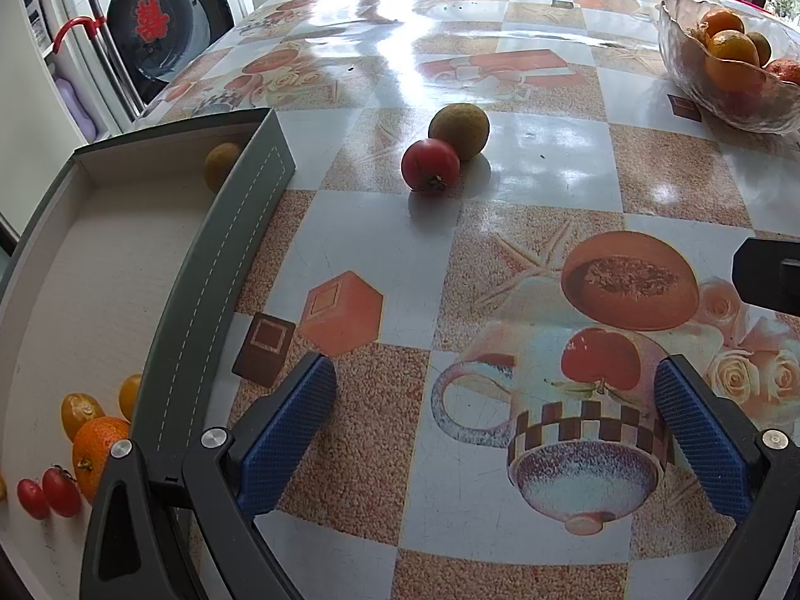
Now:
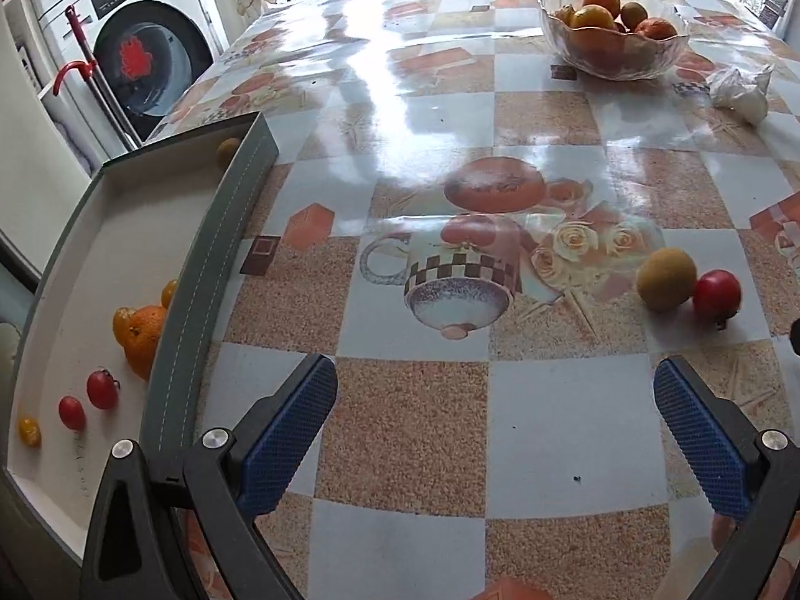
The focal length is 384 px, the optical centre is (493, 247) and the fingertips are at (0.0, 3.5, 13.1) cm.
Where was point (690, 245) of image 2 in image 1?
out of view
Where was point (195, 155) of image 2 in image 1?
[182, 157]
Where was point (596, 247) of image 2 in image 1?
[758, 391]
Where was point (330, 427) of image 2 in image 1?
out of view
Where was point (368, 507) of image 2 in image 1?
out of view
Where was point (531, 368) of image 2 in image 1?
[679, 564]
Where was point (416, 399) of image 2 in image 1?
out of view
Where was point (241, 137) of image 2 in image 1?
[242, 143]
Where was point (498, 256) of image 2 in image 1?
[645, 407]
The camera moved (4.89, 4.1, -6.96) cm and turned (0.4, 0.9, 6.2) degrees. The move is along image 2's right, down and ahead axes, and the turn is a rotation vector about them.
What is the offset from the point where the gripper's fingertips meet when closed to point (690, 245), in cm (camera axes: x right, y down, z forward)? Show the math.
Same point in image 1: out of view, so can't triangulate
Depth by eye ≈ 17.5 cm
Right of the camera ≈ 9.9 cm
Down from the camera ≈ -0.1 cm
Offset = (right, down, depth) - fingertips = (9.9, -0.1, 17.5) - (0.0, 3.5, 13.1) = (9.9, -3.6, 4.4) cm
Between the fingers? no
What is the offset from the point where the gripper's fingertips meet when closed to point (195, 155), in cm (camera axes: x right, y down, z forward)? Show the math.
Same point in image 1: (182, 157)
Lens distortion: too large to triangulate
Depth by eye ≈ 22.0 cm
Right of the camera ≈ -22.7 cm
Down from the camera ≈ -7.0 cm
Offset = (right, down, depth) - fingertips = (-22.7, -7.0, 22.0) - (0.0, 3.5, 13.1) = (-22.7, -10.5, 8.9) cm
Between the fingers? no
